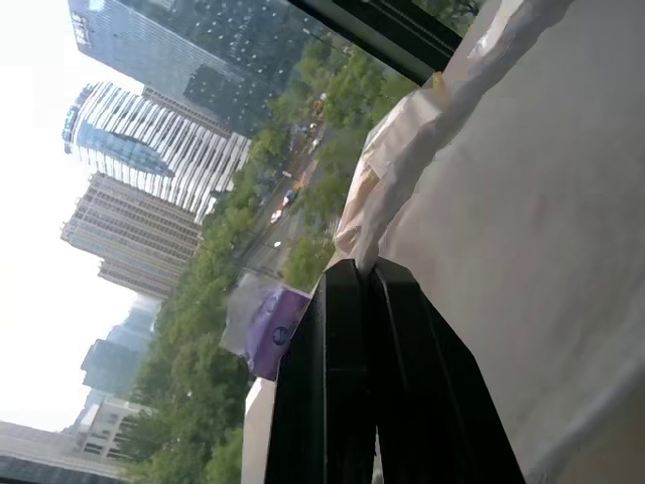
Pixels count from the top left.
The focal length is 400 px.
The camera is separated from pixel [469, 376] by 63 mm.
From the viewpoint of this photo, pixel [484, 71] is 82 mm away.
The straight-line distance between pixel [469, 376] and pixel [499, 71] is 62 mm.
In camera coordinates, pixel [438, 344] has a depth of 66 mm.
